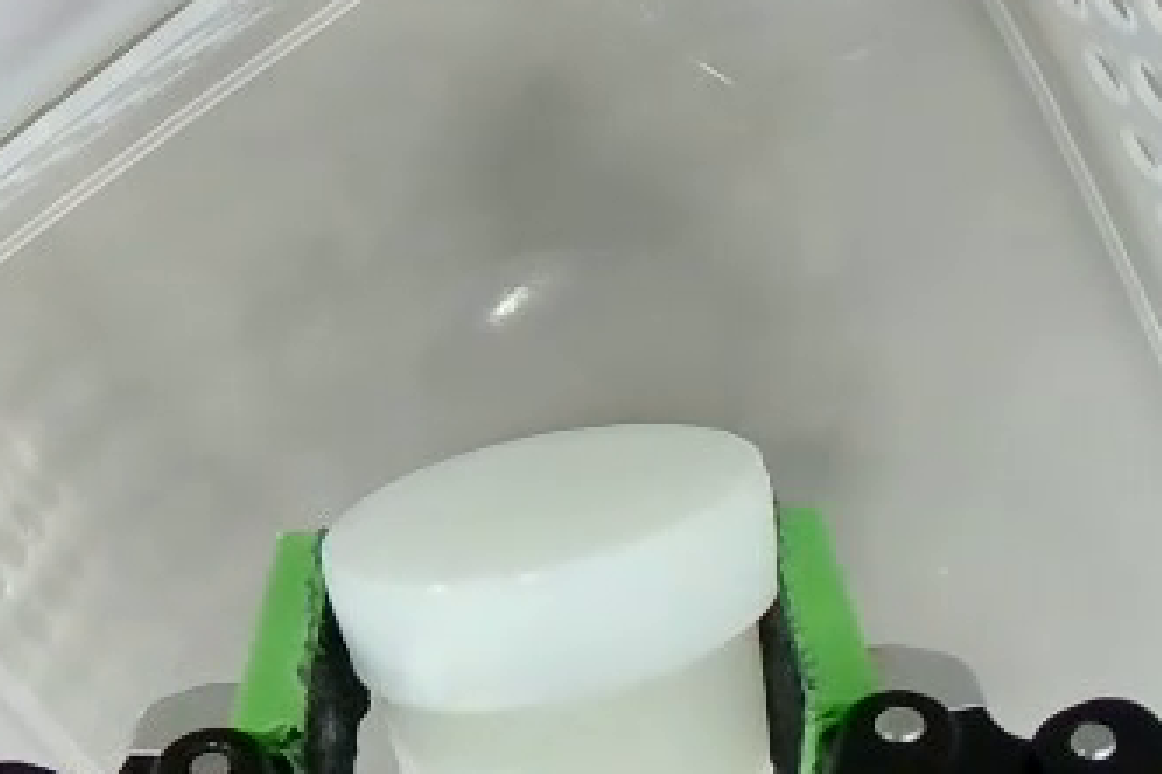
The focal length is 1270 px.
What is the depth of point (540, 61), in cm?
15.3
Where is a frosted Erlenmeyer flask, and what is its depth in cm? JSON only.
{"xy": [537, 754], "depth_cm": 12.5}
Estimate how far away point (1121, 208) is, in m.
0.16
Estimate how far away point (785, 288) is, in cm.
16.2
